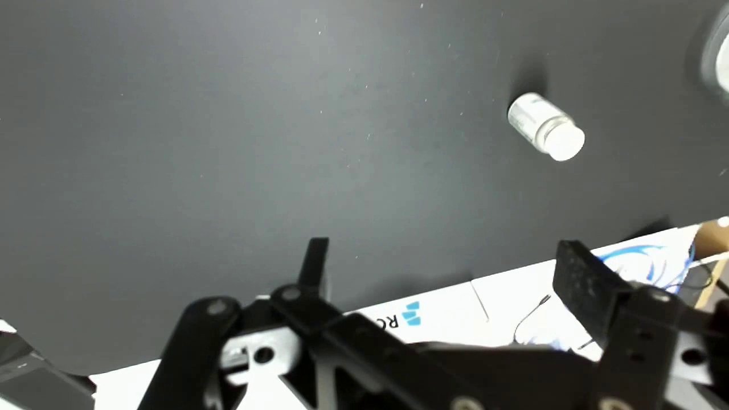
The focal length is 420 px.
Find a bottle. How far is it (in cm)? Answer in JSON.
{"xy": [540, 121], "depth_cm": 51.1}
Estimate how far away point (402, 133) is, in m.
0.573
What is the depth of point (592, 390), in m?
0.075
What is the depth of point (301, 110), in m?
0.530
